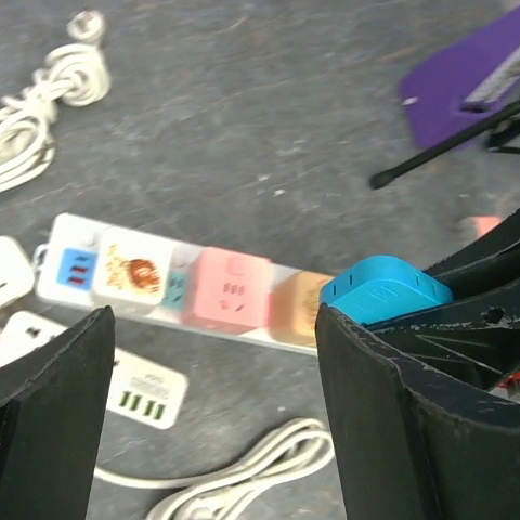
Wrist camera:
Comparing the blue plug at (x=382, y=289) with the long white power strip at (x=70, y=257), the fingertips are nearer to the blue plug.
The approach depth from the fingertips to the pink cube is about 13.1 centimeters.
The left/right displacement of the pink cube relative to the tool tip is 0.5 centimeters right.
